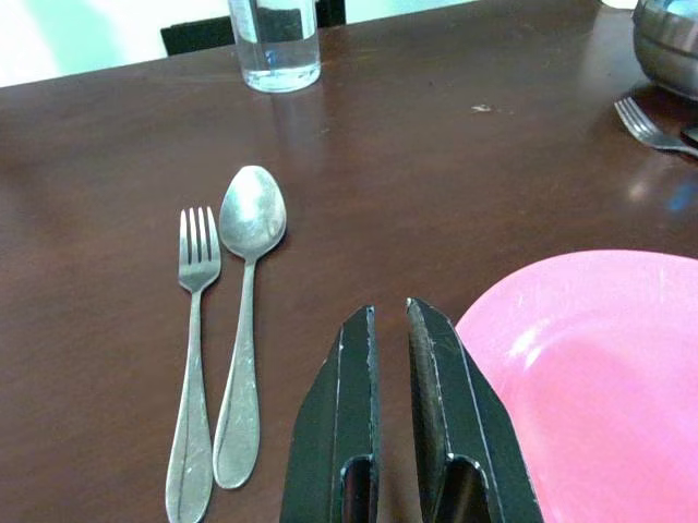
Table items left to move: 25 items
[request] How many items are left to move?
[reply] 25 items
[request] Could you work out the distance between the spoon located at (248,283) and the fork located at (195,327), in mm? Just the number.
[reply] 35
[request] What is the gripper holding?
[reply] The gripper isn't holding anything.
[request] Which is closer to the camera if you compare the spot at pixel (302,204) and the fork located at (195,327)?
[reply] fork located at (195,327)
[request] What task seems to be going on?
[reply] The robot seems to be setting or clearing a table.
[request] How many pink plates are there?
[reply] There is one pink plate.
